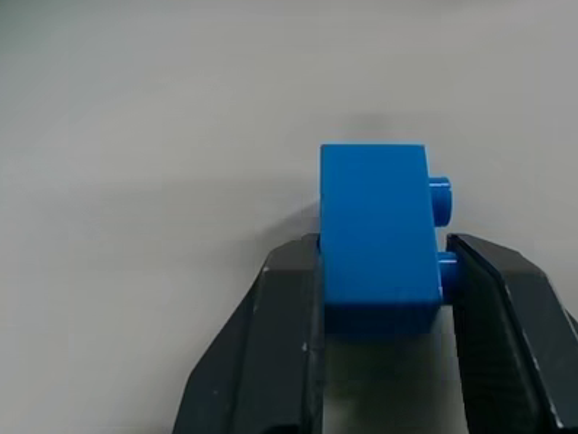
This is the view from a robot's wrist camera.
Input: Before I do anything, I need to know how wide the small blue studded brick at pixel (377, 241) is.
Output: Roughly 0.7 inches
Input: What is the maximum extent of the small blue studded brick at pixel (377, 241)?
Output: Roughly 1.3 inches
